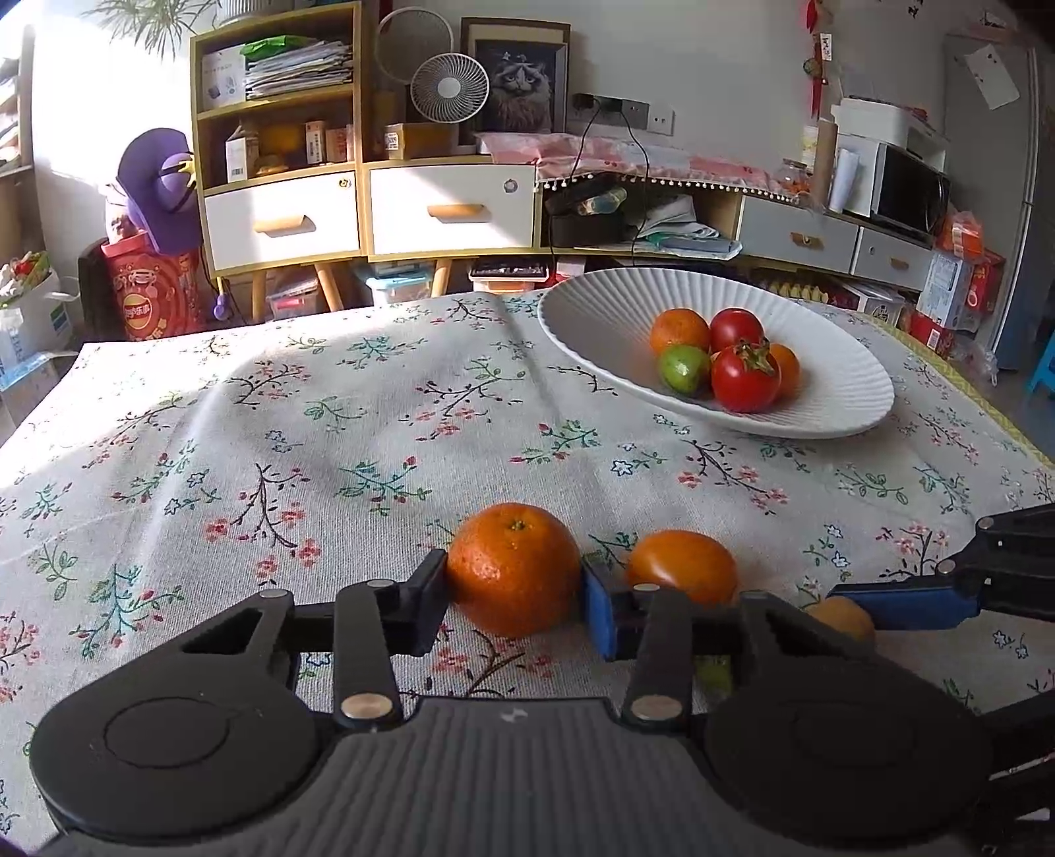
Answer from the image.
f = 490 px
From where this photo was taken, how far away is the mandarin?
5.0 inches
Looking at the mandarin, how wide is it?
1.4 inches
